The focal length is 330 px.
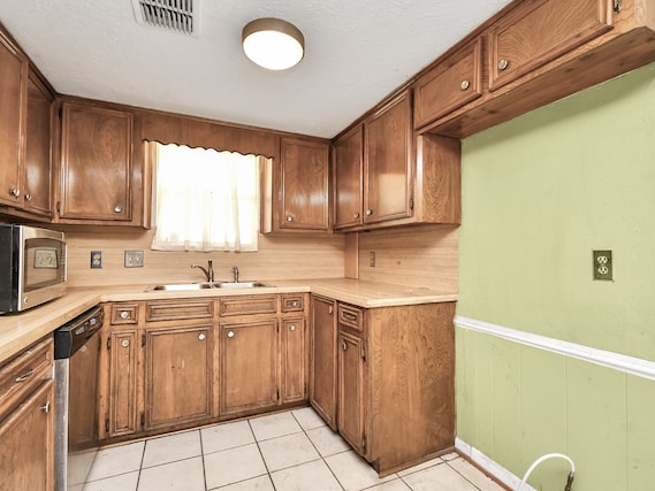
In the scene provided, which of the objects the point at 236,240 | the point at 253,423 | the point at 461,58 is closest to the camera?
the point at 461,58

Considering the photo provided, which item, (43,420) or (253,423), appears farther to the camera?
(253,423)

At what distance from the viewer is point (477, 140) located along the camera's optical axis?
1.92m

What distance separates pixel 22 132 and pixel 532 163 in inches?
100

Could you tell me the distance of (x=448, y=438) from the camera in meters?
1.95

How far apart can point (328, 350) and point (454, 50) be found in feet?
6.09

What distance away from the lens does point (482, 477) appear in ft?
5.66

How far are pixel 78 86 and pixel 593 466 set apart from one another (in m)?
3.27

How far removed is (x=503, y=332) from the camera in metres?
1.71

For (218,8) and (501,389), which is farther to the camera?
(501,389)

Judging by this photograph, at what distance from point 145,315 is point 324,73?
1.80 meters

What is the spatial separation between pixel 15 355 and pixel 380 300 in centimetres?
146

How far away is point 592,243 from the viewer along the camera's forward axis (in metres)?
1.35

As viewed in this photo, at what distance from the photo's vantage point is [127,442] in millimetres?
2038

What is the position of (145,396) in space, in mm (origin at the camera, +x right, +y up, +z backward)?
(-1118, -928, -2067)

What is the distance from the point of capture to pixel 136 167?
2352mm

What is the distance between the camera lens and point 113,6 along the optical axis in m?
1.39

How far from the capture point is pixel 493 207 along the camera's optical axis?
1804 mm

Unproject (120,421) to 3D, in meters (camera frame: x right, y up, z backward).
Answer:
(-1.24, -1.05, -2.01)

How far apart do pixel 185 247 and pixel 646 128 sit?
108 inches

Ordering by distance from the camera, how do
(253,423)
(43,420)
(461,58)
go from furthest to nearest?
(253,423) > (461,58) > (43,420)

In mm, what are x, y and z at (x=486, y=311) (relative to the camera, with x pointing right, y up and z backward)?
(863, -357, -1808)

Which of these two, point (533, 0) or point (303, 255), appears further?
point (303, 255)
